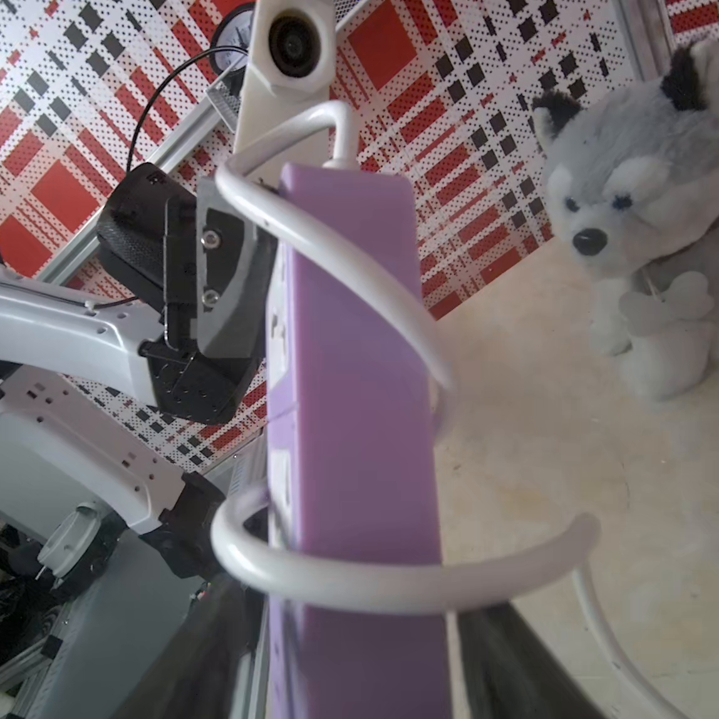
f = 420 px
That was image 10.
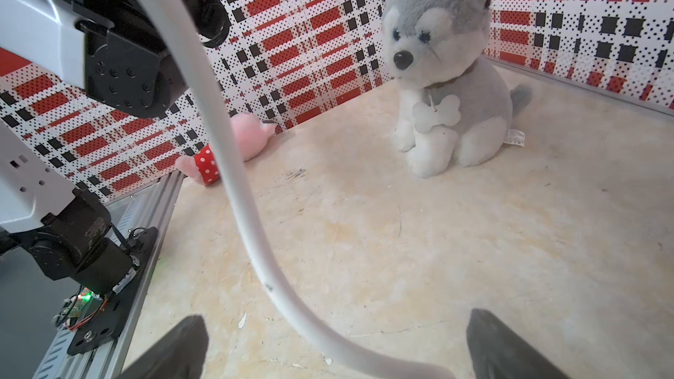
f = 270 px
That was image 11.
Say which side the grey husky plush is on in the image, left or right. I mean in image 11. right
